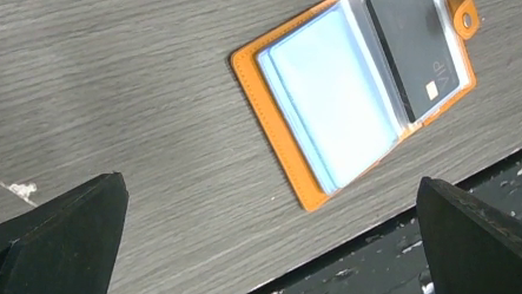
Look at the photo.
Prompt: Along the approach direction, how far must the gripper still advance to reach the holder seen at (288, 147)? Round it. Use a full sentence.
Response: The axial distance from the jaws to the holder seen at (288, 147) is 4 in.

